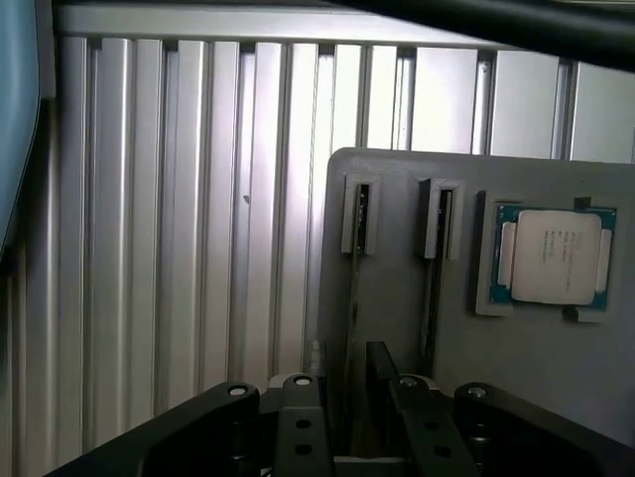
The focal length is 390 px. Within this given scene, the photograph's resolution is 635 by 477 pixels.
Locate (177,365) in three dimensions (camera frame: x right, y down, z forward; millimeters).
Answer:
(-74, 65, 207)

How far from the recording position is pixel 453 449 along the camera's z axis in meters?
0.076

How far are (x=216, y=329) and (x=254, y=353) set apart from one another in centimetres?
2.4

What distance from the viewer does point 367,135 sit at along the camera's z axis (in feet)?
0.644

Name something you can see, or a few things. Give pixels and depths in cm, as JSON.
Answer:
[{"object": "processor", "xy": [556, 256], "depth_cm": 17.5}, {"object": "grey tray", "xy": [526, 378], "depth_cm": 19.2}, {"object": "ribbed aluminium table", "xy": [197, 248], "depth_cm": 20.3}, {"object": "grey holder", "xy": [359, 214], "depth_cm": 17.0}, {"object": "ram", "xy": [353, 298], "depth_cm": 18.3}]

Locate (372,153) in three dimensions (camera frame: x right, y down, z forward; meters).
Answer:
(0.027, -0.044, 0.190)

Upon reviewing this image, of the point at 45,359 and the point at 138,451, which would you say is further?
the point at 45,359

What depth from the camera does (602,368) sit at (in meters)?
0.190

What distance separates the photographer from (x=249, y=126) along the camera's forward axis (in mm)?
200

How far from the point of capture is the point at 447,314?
0.631 feet

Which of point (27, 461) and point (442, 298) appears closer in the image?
point (442, 298)

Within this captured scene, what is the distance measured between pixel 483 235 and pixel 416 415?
11.2cm

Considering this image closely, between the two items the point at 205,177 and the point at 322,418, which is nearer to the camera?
the point at 322,418

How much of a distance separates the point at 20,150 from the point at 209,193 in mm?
83

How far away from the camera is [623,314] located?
188 millimetres

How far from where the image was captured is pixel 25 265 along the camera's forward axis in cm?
20.8

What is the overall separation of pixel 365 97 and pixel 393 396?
5.77 inches

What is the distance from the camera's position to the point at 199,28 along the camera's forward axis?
19.6 cm
